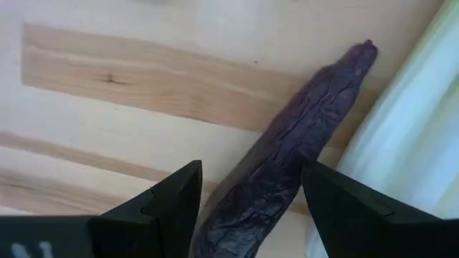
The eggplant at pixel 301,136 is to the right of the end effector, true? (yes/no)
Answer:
yes
